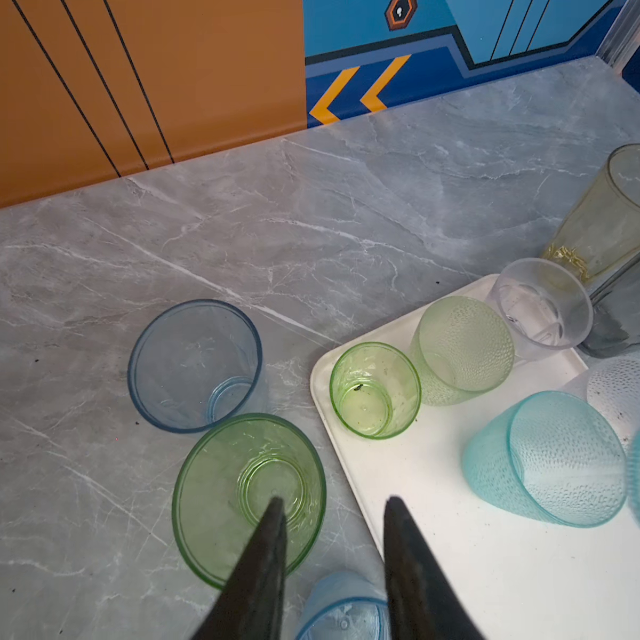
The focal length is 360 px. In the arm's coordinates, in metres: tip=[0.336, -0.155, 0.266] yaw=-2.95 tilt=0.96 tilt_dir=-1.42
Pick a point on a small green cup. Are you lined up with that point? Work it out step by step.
Small green cup: at (374, 391)
Going straight down, the gripper lands at: (323, 520)
Error right in the image: about 0.054 m
Error up in the image: about 0.105 m
Image right, in the arm's axes = (cos(yaw), sin(yaw)) = (cos(-2.95), sin(-2.95)) = (-0.982, -0.190)
Image up, in the arm's axes = (-sin(yaw), cos(yaw)) = (0.190, -0.982)
Move = error right * image right + error up * image up = 0.054 * (-0.982, -0.190) + 0.105 * (0.190, -0.982) = (-0.033, -0.113) m
Target = tip + move = (0.336, -0.155) + (-0.033, -0.113) = (0.303, -0.268) m
Distance to move = sqrt((-0.033)^2 + (-0.113)^2) = 0.118 m
Lined up (within 0.02 m)? 0.118 >= 0.02, so no
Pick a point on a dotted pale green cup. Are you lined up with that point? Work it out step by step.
Dotted pale green cup: at (464, 348)
Going straight down, the gripper lands at: (323, 520)
Error right in the image: about 0.112 m
Error up in the image: about 0.110 m
Image right, in the arm's axes = (cos(yaw), sin(yaw)) = (cos(-2.95), sin(-2.95)) = (-0.982, -0.190)
Image up, in the arm's axes = (-sin(yaw), cos(yaw)) = (0.190, -0.982)
Move = error right * image right + error up * image up = 0.112 * (-0.982, -0.190) + 0.110 * (0.190, -0.982) = (-0.089, -0.129) m
Target = tip + move = (0.336, -0.155) + (-0.089, -0.129) = (0.247, -0.284) m
Distance to move = sqrt((-0.089)^2 + (-0.129)^2) = 0.157 m
Lined up (within 0.02 m)? 0.157 >= 0.02, so no
